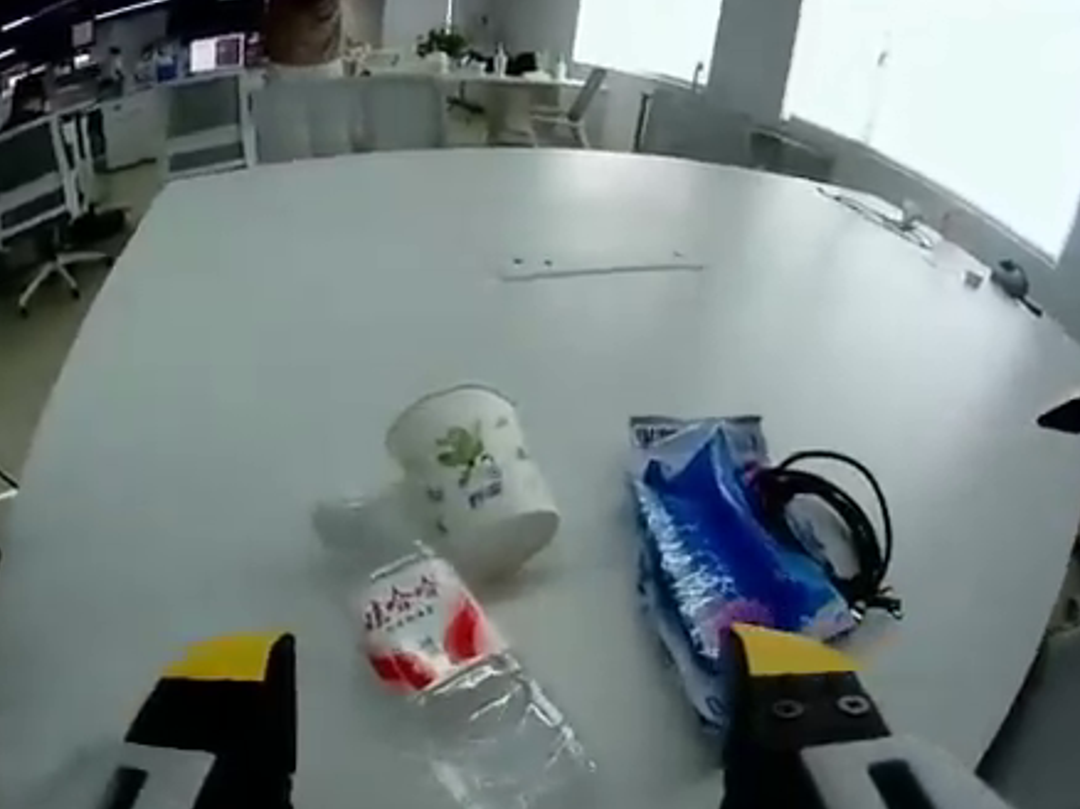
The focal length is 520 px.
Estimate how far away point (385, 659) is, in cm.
17.0
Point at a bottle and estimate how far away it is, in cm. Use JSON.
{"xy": [501, 748], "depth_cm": 19.0}
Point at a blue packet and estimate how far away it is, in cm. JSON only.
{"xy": [716, 573], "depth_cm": 23.7}
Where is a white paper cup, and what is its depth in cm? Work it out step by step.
Pixel: (457, 445)
Opposite edges: (434, 392), (514, 570)
Apparent span = sqrt((514 - 434)^2 + (570 - 392)^2) = 195 px
Physical span ≈ 10.0 cm
Depth = focal length * physical span / apparent span = 520 * 10.0 / 195 = 26.7 cm
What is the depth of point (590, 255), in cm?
59.1
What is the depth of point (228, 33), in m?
2.21
